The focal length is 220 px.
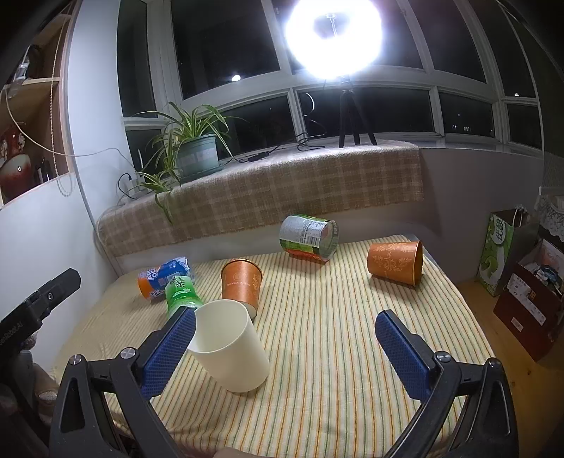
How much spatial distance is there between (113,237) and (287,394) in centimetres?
65.8

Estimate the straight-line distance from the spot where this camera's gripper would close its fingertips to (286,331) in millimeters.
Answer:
183

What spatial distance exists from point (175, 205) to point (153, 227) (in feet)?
0.34

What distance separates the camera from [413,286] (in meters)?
0.28

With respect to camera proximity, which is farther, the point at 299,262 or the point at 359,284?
the point at 299,262

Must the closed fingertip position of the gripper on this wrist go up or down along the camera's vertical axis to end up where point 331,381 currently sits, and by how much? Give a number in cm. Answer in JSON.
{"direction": "down", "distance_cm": 11.9}

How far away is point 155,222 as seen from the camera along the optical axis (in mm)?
499

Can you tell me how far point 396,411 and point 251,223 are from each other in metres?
0.45

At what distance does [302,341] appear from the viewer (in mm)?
268

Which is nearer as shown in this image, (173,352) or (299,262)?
(173,352)

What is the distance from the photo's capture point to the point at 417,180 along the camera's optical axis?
0.41 meters

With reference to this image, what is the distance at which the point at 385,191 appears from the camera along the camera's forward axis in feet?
1.42

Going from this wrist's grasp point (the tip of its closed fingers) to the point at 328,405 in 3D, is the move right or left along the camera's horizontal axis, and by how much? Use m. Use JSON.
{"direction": "right", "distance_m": 0.047}

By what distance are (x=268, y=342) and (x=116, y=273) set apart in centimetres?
65.1

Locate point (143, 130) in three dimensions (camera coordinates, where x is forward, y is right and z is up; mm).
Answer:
(824, -713, 582)

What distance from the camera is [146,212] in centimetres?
48.7

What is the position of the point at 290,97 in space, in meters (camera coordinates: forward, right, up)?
(0.970, 0.044, 0.791)

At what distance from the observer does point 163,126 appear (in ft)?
3.20

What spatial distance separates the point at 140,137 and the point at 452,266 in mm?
1406

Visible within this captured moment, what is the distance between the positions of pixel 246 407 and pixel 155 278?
32.2 centimetres

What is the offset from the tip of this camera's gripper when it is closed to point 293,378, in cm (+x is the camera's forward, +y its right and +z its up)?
(9.2, 1.2, -12.1)

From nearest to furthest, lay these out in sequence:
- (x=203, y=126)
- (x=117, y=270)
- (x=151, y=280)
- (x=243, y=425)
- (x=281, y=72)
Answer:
(x=243, y=425)
(x=151, y=280)
(x=203, y=126)
(x=117, y=270)
(x=281, y=72)

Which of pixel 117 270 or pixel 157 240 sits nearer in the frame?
pixel 157 240

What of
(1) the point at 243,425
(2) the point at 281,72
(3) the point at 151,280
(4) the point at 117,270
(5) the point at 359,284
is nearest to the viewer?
(1) the point at 243,425

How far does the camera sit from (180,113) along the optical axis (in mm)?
505

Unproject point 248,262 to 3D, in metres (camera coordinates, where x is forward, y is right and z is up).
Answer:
(0.357, -0.057, -0.031)

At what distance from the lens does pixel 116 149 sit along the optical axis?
611 mm
